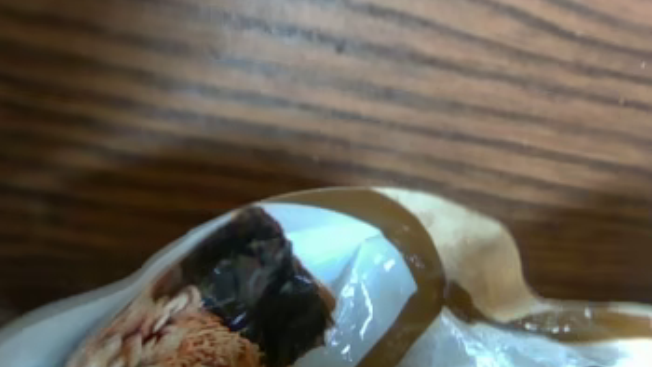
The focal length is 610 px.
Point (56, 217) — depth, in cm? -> About 8.6 centimeters.
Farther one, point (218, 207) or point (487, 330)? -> Point (487, 330).
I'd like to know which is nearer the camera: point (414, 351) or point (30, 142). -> Point (30, 142).
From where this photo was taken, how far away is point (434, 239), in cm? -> About 10.7 centimeters.
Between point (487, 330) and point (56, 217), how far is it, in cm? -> About 7.9 centimeters.
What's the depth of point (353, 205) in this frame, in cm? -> About 9.9 centimeters.
